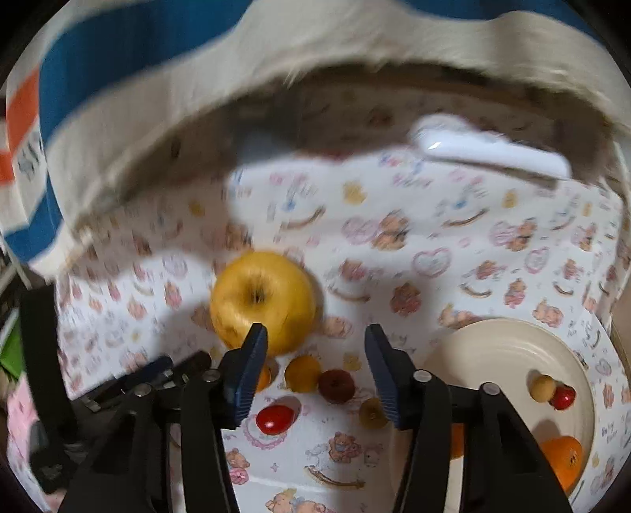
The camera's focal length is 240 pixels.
How far off is the spot at (389, 169) from whoever took this picture?
around 152 mm
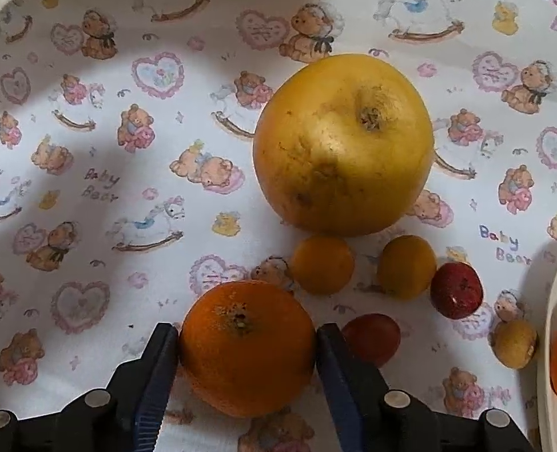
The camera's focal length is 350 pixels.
How far off is the spot at (282, 44) from whoever took this picture?
around 176 mm
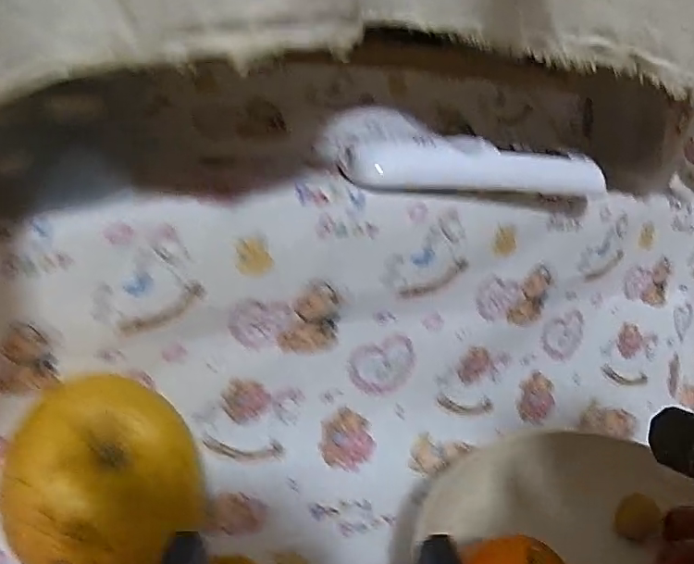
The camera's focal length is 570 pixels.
How far off is the spot at (252, 208) from whoever took this picture?
around 234 mm
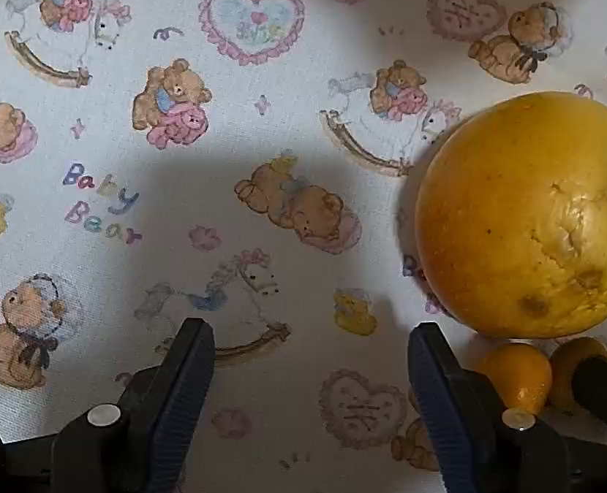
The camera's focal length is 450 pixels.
How far off is the spot at (234, 38) from whoever took this picture?
around 145 mm
